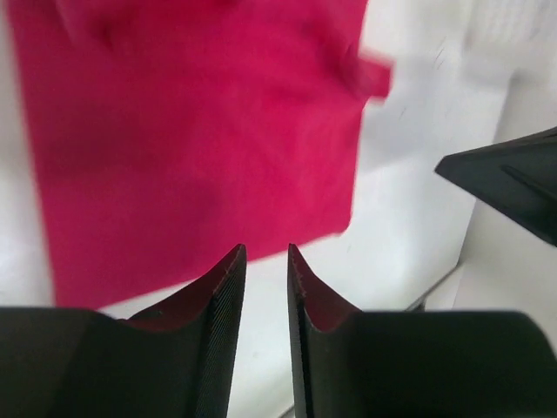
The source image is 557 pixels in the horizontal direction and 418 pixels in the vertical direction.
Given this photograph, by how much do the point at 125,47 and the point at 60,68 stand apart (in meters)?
0.030

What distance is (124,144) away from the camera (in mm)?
174

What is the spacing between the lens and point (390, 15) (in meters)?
0.300

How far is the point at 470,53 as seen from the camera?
17.22 inches

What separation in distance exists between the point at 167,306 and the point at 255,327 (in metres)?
0.243

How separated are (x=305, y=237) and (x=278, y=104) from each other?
12.5 cm

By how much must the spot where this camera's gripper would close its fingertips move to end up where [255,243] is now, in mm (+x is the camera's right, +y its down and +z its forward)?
(-12, 7, 115)

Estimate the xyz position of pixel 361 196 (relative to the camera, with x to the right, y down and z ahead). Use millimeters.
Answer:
(88, -17, 364)

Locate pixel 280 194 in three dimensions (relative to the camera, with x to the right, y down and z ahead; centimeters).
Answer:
(0.2, -1.4, 26.5)

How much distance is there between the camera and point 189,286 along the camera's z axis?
0.098m

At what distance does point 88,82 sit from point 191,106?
5.3cm

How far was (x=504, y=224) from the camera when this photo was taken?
0.666 metres

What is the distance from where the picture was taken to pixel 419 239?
1.713 feet

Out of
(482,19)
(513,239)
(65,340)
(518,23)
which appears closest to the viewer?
(65,340)

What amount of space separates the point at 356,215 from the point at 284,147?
153mm

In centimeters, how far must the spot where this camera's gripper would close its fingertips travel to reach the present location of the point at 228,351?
5.2

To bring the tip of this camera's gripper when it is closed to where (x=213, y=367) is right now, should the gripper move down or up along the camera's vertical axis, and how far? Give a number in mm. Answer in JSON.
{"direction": "down", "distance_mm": 22}

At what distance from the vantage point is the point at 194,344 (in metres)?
0.065

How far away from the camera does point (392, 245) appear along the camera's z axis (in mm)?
460

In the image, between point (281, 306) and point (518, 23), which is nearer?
point (281, 306)

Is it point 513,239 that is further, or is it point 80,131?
point 513,239

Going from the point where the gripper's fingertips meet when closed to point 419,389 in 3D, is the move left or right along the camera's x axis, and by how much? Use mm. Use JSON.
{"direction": "right", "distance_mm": 18}

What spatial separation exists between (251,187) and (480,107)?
459mm

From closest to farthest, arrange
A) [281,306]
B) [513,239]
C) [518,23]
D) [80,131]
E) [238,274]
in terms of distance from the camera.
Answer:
[238,274] → [80,131] → [281,306] → [518,23] → [513,239]

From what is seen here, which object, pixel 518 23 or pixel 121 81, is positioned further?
pixel 518 23

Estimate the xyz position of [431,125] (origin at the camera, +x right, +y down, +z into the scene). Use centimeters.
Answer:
(19.1, -10.8, 42.5)

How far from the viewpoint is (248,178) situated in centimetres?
23.7
